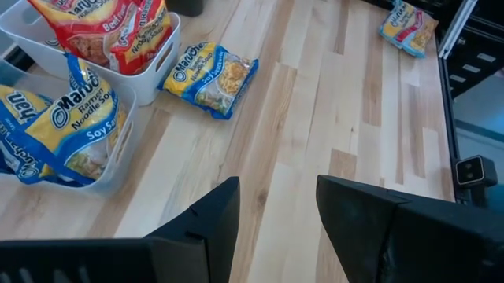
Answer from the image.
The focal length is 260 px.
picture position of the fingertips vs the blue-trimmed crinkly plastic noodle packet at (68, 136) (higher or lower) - Lower.
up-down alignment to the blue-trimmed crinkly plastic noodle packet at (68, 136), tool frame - 2.5 cm down.
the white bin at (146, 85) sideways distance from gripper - 16.2 cm left.
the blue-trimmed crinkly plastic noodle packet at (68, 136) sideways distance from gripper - 20.0 cm left.
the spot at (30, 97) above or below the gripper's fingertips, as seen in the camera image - Above.
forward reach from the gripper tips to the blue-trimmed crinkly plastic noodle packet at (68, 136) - 14.8 cm.
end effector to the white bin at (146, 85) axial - 26.4 cm.
